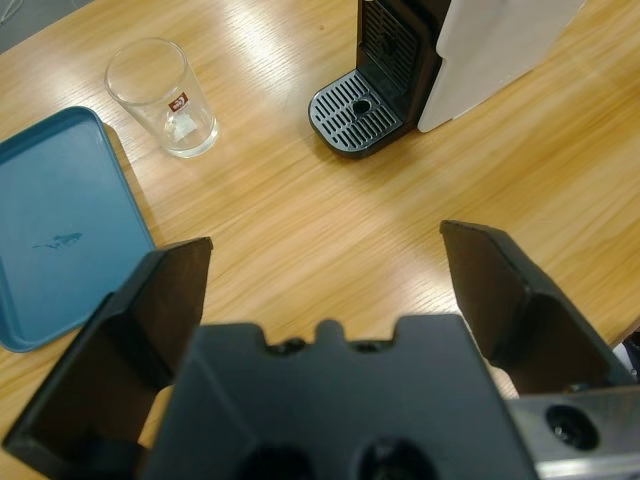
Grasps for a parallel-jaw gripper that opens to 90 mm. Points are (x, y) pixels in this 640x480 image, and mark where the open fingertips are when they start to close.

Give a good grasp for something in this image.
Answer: [[118, 119], [202, 69]]

